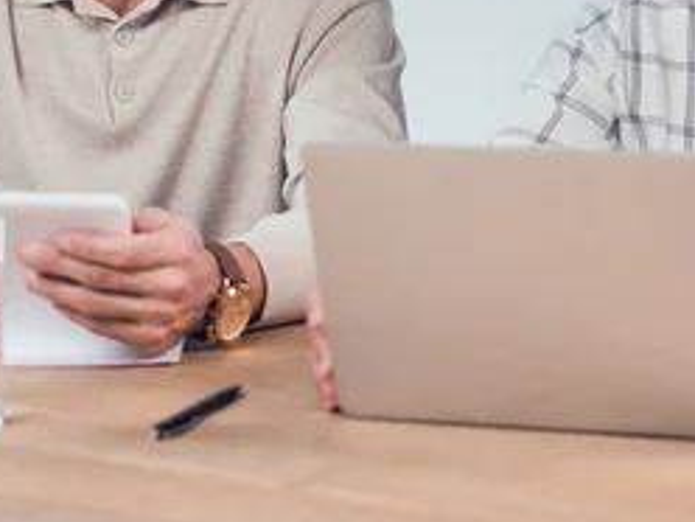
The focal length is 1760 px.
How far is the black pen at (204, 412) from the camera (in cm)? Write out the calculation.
Edges: (154, 437), (243, 388)
Actual span parallel to the image plane ~ 6.9 cm
Apparent span = sqrt((243 - 154)**2 + (437 - 388)**2) = 102 px
Distance from the camera = focal length * actual span / apparent span = 1760 * 6.9 / 102 = 119.1 cm
